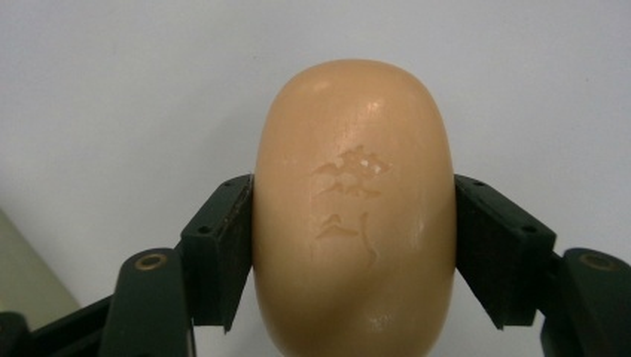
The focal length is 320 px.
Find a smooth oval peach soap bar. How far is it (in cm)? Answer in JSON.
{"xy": [353, 238], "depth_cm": 7.5}
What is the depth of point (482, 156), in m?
0.154
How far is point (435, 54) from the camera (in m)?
0.167
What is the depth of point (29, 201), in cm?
16.1
